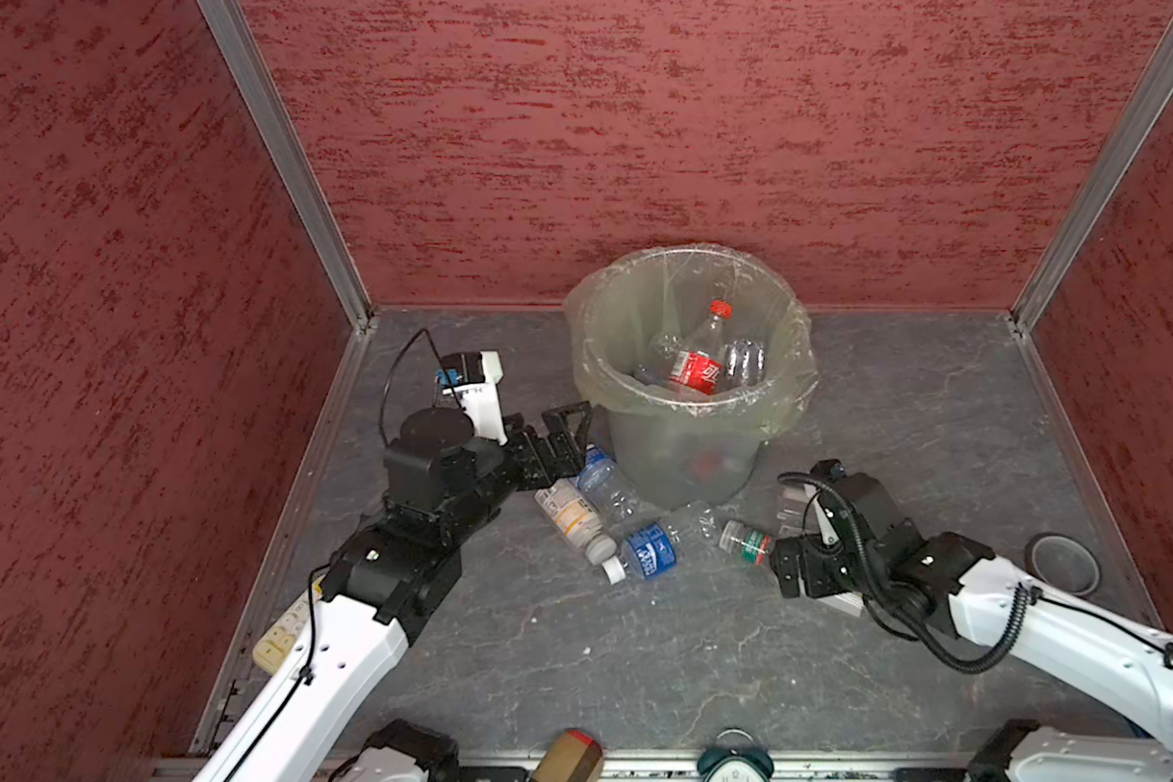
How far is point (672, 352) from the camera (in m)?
0.974
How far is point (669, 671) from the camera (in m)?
0.854
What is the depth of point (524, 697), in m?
0.837
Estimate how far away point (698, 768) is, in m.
0.767
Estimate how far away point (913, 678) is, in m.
0.847
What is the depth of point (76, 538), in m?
0.673
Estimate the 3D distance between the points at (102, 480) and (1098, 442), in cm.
129.8
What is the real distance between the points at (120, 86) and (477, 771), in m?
0.824
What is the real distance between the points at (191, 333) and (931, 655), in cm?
87.6
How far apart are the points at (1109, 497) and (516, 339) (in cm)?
98.0
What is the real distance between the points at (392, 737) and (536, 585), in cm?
28.1
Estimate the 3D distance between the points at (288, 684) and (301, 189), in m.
0.819
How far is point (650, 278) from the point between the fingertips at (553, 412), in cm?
25.0
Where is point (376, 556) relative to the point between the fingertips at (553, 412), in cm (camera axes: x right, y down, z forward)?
-10.2, 10.0, -21.8
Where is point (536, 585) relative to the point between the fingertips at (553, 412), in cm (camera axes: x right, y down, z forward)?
-5.0, 23.9, 16.9
